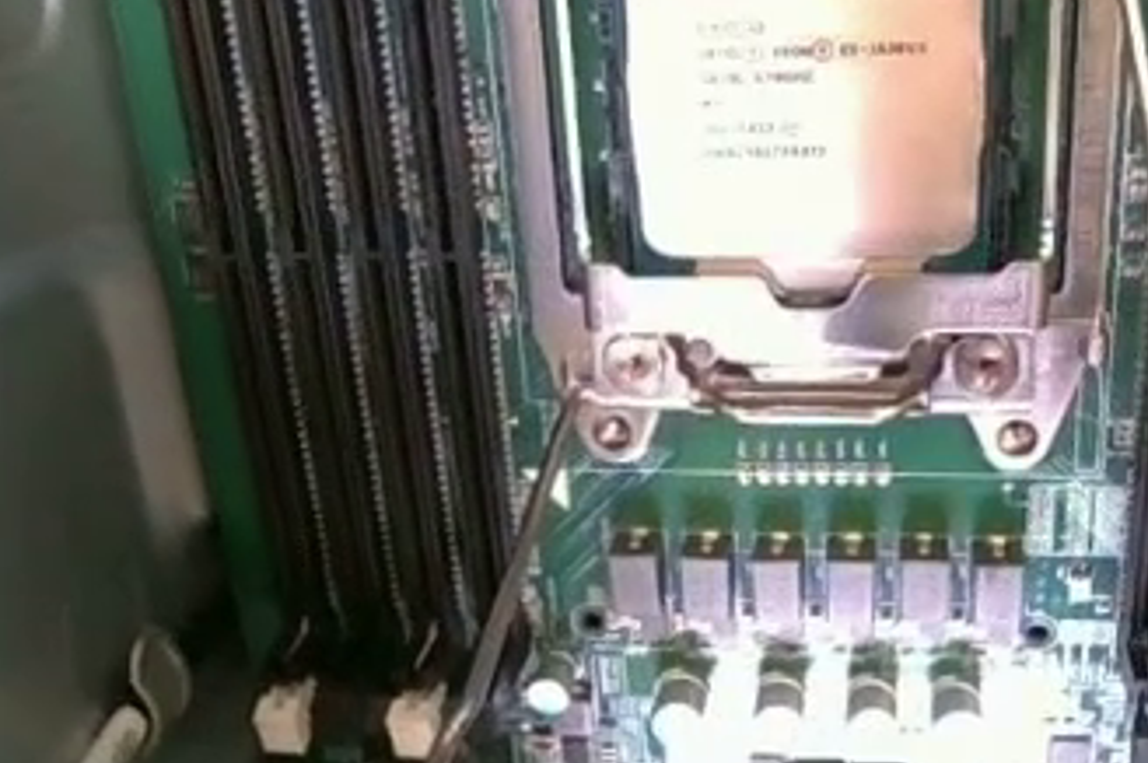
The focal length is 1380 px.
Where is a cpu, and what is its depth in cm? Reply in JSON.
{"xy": [796, 92], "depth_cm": 16.8}
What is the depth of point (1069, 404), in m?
0.189
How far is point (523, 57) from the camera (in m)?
0.177
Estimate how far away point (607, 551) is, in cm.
19.9
